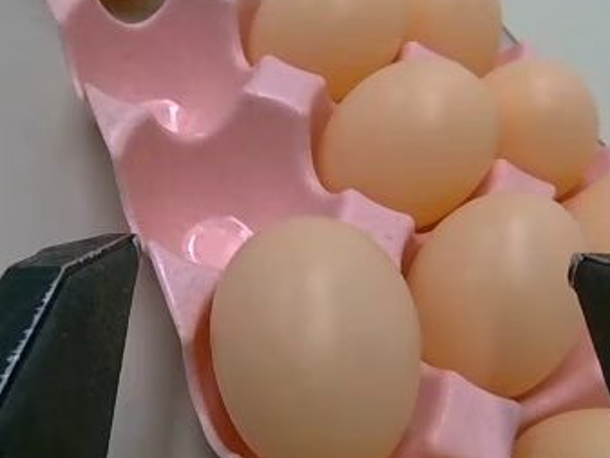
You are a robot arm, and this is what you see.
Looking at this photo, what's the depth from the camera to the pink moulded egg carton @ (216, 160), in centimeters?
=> About 17.5 cm.
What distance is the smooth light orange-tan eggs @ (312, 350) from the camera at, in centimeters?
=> Roughly 12.1 cm.
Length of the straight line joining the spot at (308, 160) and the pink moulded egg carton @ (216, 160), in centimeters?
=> I get 2.3 cm.
